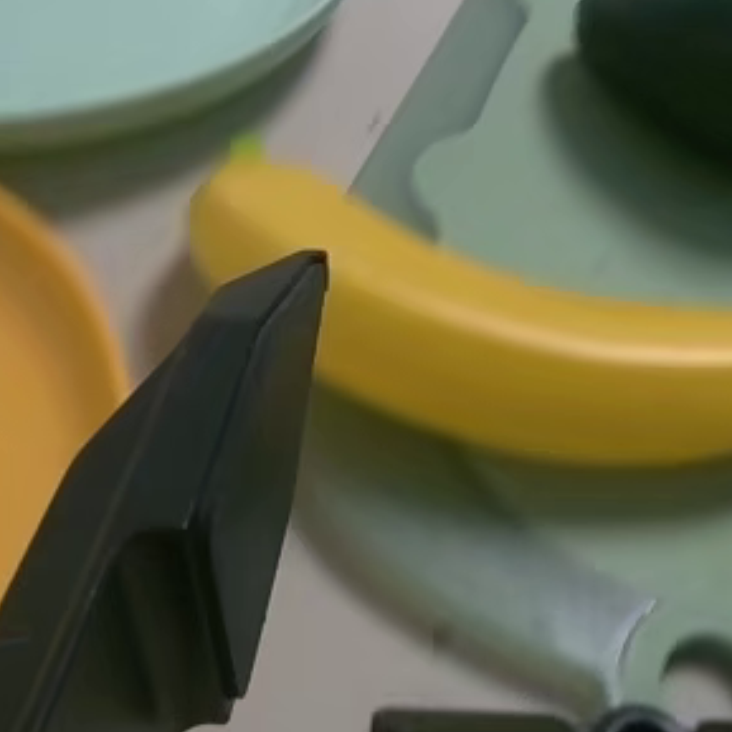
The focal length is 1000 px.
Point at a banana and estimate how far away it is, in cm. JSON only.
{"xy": [472, 353], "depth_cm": 18.4}
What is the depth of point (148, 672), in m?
0.08
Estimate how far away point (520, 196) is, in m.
0.26
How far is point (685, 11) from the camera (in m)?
0.25
